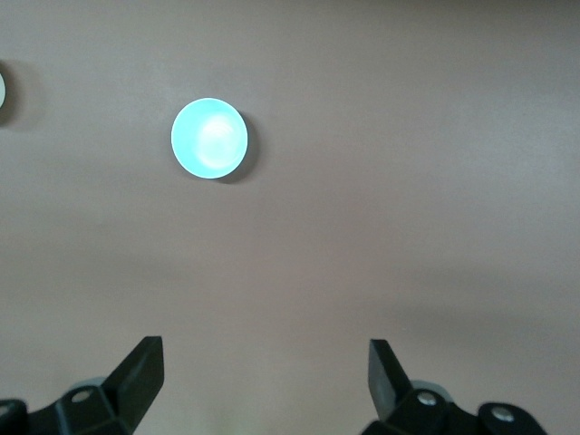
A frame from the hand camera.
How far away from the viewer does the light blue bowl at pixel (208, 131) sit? 57.0 cm
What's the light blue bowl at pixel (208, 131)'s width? 11.6 cm
